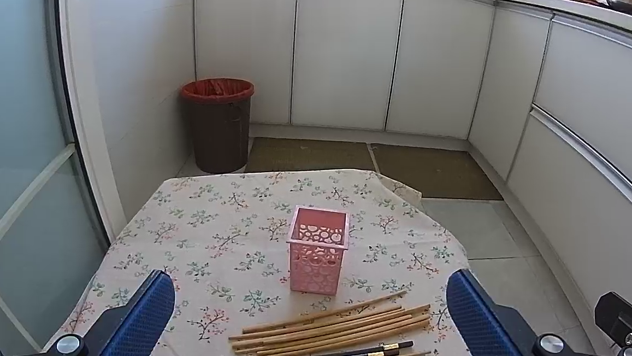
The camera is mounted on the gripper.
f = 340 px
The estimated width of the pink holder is 2.7 in.
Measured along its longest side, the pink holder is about 4.8 in.
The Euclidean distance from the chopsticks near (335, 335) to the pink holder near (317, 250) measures 4.5 in.
